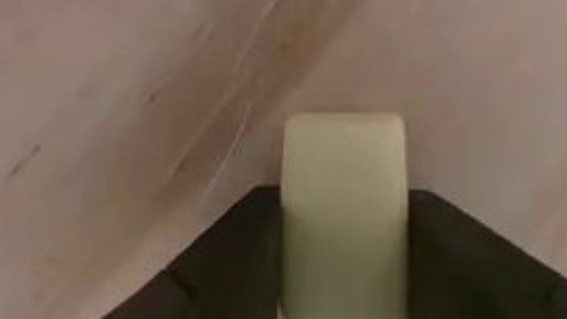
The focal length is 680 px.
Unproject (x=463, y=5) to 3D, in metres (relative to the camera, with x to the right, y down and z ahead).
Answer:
(0.027, -0.023, 0.099)

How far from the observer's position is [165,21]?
101 mm

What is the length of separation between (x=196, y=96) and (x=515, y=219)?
0.054 m

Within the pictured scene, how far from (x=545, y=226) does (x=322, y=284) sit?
0.126 feet

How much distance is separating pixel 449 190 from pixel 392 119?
1.8 centimetres

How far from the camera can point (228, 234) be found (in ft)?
0.282

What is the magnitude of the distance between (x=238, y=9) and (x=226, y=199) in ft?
0.097

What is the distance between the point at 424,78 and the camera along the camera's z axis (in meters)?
0.102

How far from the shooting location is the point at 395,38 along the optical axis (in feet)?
0.330

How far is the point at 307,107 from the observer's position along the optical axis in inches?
4.07

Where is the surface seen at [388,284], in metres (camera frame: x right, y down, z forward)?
(0.015, 0.017, 0.097)

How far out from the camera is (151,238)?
11.0 cm

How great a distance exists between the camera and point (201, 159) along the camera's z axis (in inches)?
4.18

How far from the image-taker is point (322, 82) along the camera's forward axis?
0.103 m

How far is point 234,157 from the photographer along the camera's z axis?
0.106 metres

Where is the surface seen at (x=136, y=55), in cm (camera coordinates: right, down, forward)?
(-2.2, -1.6, 10.2)
